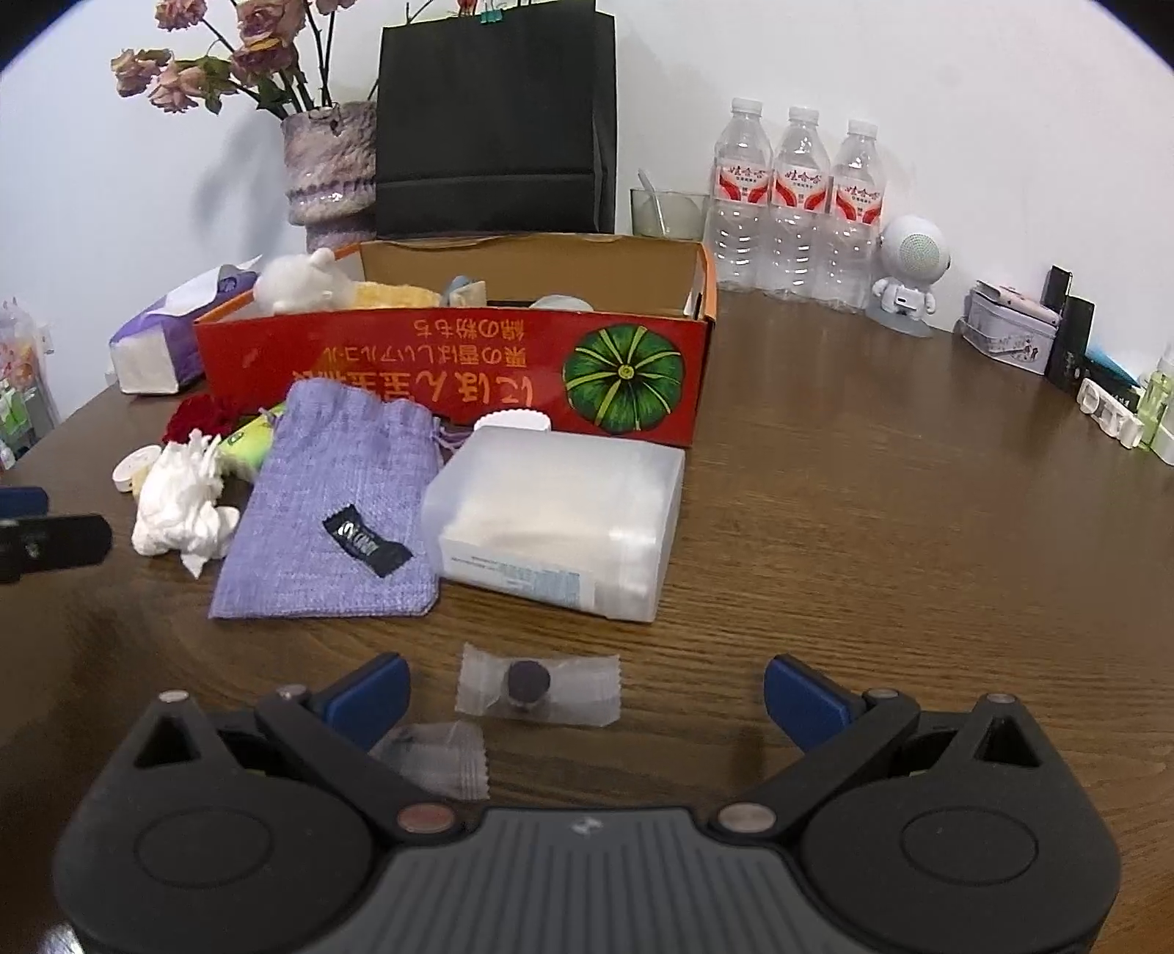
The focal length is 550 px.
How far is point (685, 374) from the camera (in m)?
0.253
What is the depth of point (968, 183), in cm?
42.7
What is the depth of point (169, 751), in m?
0.065
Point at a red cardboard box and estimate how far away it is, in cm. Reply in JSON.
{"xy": [456, 368], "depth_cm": 27.1}
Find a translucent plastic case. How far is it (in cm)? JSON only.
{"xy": [566, 514], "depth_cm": 17.8}
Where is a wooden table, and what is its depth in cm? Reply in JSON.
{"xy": [881, 514], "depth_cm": 24.4}
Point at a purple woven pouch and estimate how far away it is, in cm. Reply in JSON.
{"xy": [338, 507], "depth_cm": 22.5}
